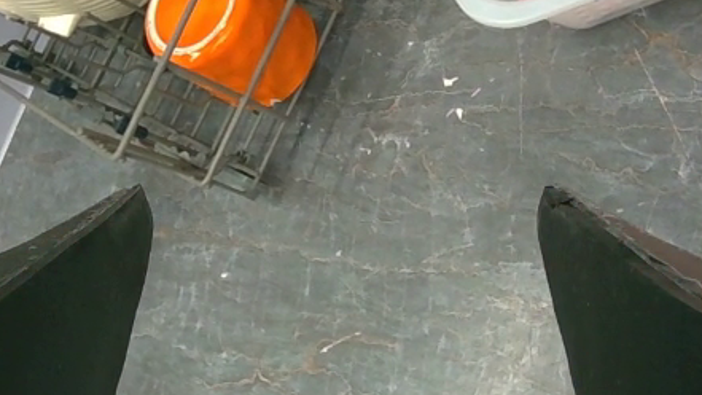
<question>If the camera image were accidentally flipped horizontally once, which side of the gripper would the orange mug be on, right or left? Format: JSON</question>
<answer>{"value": "right"}</answer>
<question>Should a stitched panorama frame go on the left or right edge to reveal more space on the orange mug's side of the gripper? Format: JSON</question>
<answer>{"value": "left"}</answer>
